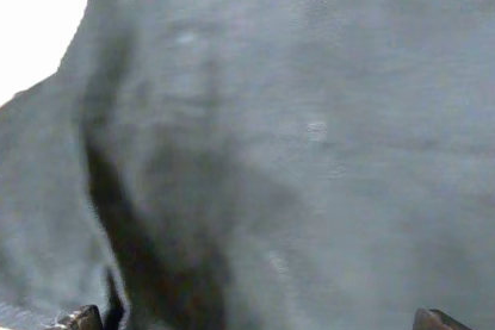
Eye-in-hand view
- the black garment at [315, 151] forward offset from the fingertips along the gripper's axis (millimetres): 85
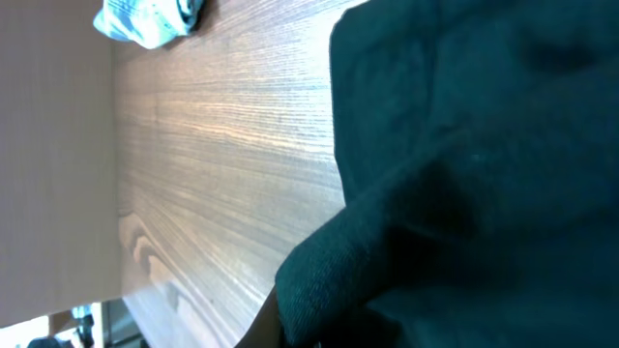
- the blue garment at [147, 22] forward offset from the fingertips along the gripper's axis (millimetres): 343
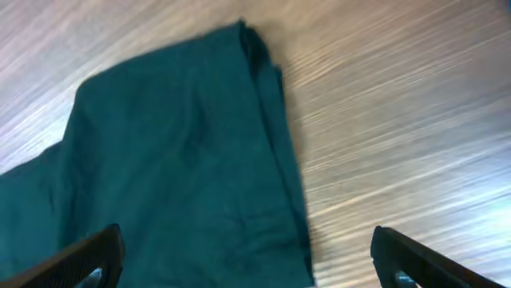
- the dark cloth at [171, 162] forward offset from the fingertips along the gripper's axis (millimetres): 180
